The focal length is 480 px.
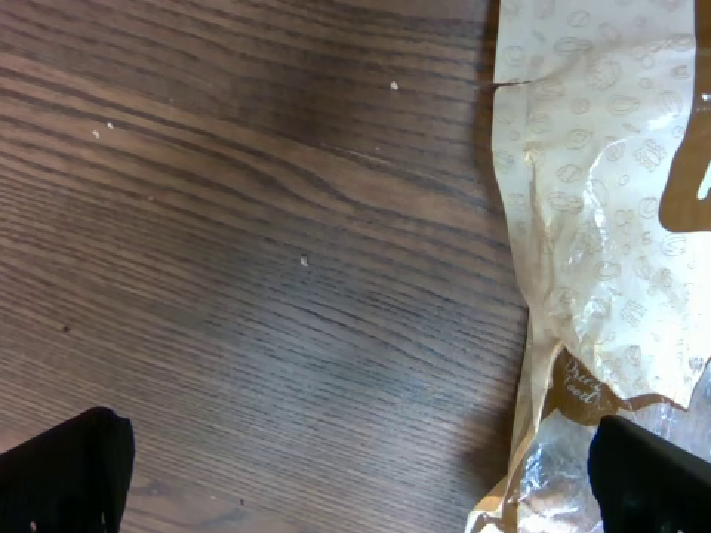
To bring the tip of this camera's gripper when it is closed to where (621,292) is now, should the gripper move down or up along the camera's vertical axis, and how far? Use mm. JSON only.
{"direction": "up", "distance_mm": 27}

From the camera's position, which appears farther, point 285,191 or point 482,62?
point 285,191

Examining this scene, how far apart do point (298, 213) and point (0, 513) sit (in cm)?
11.0

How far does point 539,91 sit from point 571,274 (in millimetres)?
49

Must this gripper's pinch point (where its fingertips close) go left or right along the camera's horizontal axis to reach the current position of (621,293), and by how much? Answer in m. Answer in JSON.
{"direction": "right", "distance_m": 0.070}

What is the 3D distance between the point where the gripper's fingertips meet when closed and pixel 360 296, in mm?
74

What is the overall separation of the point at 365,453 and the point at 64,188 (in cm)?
14.8

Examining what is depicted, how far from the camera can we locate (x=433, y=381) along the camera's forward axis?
6.82 inches

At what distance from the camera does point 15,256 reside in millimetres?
180

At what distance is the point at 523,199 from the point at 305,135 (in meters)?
0.068

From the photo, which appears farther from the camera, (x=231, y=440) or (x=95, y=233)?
(x=231, y=440)

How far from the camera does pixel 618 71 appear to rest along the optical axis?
11.4 cm

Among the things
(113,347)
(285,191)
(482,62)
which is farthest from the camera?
(113,347)

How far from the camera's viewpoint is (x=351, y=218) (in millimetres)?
156

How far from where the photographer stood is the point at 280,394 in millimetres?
185

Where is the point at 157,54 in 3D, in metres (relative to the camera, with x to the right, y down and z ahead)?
(-0.060, -0.065, 0.146)

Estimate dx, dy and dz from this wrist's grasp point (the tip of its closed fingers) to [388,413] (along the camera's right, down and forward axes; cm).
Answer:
(1.3, 2.2, 8.6)

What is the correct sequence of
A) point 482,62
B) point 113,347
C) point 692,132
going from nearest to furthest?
point 692,132
point 482,62
point 113,347

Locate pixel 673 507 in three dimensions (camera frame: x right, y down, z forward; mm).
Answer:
(48, 37, 72)

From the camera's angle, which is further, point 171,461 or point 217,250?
point 171,461

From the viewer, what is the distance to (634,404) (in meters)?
0.131

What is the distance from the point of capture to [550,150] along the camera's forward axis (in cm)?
12.6

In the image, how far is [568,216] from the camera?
125 millimetres

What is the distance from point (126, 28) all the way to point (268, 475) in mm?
173

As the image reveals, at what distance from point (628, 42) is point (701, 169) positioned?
3.5 centimetres

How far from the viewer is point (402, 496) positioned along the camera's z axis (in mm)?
195

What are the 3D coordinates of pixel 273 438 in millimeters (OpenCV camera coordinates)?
(-33, 70, 194)
